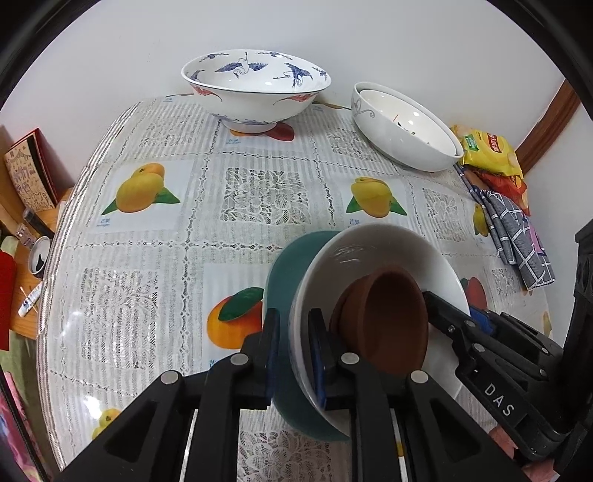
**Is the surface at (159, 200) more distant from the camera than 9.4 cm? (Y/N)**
Y

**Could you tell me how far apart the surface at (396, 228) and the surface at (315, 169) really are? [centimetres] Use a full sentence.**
The direct distance between the surface at (396, 228) and the surface at (315, 169) works out to 14.8 cm.

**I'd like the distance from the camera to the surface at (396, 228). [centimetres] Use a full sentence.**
The estimated depth of the surface at (396, 228) from the camera is 12.3 cm.

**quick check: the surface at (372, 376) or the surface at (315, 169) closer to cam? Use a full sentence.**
From the camera's viewpoint, the closer of the surface at (372, 376) and the surface at (315, 169) is the surface at (372, 376).

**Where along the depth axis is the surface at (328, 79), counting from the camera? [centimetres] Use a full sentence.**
Relative to the camera, the surface at (328, 79) sits at a depth of 21.0 cm.

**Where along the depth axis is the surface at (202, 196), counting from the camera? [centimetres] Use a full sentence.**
The camera sees the surface at (202, 196) at a depth of 19.5 cm.

